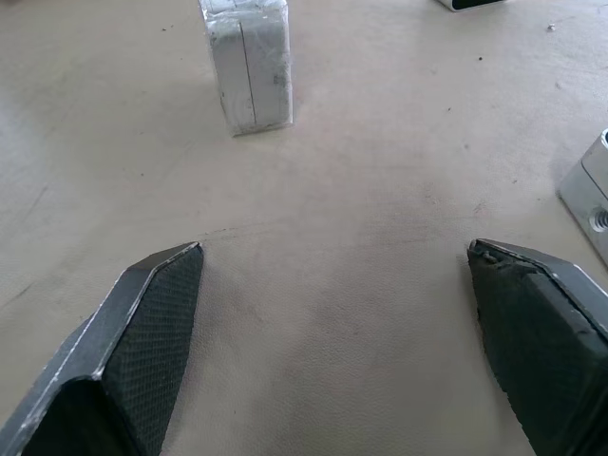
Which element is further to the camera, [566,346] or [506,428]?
[506,428]

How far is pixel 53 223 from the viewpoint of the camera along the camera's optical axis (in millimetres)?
112

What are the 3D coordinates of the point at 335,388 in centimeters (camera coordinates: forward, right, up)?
(8.8, 0.8, -3.8)

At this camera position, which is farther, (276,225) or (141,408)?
(276,225)

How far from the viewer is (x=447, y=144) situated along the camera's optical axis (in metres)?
0.13

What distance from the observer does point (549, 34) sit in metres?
0.17

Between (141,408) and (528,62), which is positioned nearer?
(141,408)

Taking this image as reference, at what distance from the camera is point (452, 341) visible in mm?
95

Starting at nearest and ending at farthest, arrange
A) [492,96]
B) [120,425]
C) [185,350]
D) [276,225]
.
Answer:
[120,425], [185,350], [276,225], [492,96]

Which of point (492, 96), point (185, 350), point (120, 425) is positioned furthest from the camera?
point (492, 96)

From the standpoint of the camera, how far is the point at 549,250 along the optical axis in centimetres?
10.5

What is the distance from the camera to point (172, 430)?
0.277ft

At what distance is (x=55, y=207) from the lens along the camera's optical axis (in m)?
0.12

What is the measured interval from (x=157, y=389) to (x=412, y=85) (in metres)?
0.14

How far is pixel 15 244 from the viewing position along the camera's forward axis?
0.11m

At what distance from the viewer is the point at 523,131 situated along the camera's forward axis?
0.13 m

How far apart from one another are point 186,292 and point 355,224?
0.164 feet

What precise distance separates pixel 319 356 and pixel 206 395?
0.092 ft

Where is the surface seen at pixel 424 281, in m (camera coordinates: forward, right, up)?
(0.105, 0.035, -0.015)

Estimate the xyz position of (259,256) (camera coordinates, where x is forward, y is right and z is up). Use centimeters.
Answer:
(10.5, -1.1, -0.8)

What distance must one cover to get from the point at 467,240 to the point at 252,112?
0.08 metres

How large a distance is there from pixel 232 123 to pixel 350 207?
0.05m
